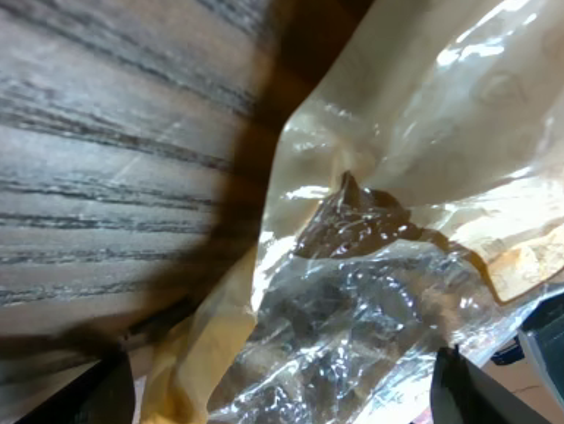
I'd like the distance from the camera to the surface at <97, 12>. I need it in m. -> ~0.033 meters.
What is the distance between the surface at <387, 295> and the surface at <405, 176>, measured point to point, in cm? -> ~2.7 centimeters.
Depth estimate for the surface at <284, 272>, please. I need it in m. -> ~0.072 meters.
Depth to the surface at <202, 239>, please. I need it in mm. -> ~75 millimeters.
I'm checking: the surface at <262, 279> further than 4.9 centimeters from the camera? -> Yes.
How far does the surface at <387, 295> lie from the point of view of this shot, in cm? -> ~8.6 centimeters.
